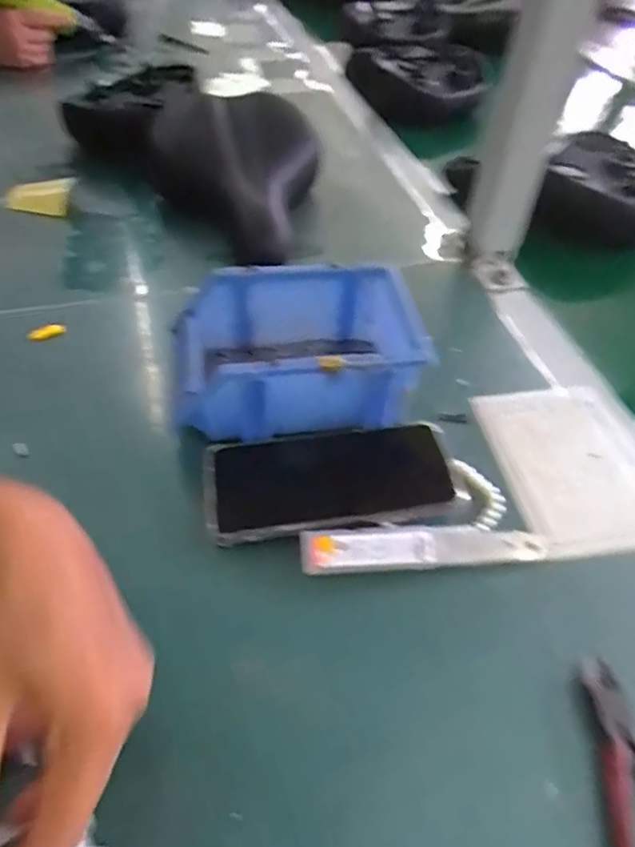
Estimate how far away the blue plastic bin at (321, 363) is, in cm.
45.7
